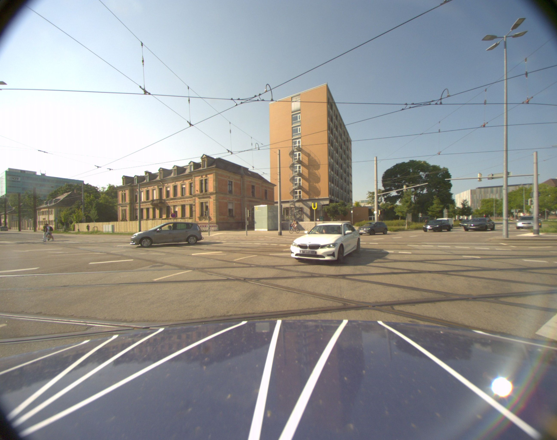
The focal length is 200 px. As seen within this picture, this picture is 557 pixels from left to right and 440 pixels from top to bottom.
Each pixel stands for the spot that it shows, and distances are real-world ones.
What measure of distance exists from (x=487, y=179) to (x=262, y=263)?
2535 centimetres

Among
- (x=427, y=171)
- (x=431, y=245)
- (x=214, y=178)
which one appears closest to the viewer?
(x=431, y=245)

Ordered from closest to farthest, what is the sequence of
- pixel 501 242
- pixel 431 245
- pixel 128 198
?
pixel 431 245 < pixel 501 242 < pixel 128 198

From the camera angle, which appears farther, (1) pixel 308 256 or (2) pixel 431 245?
(2) pixel 431 245

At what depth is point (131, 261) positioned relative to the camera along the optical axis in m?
8.52

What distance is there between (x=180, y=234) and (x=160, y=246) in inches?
76.0

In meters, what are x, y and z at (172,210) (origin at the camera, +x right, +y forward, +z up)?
(-22.35, 40.93, 2.55)

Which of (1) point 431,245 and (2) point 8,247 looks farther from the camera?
(2) point 8,247

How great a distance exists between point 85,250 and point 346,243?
618 inches

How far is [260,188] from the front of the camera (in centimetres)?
4400

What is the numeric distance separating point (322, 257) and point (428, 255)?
14.2 ft

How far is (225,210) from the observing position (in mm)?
35474

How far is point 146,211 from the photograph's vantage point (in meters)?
45.8

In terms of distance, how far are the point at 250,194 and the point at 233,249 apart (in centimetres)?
3043

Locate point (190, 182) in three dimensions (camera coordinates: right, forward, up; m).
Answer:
(-17.28, 38.06, 7.70)

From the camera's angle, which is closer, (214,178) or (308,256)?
(308,256)

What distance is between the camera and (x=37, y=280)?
5.97m

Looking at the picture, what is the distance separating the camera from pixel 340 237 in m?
7.34

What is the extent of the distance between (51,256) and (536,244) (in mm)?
26430

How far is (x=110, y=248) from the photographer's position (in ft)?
43.7

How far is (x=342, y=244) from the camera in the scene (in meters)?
7.24

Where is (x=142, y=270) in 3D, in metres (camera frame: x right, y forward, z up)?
(-4.83, 6.91, -1.72)

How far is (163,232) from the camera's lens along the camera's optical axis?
42.0 ft
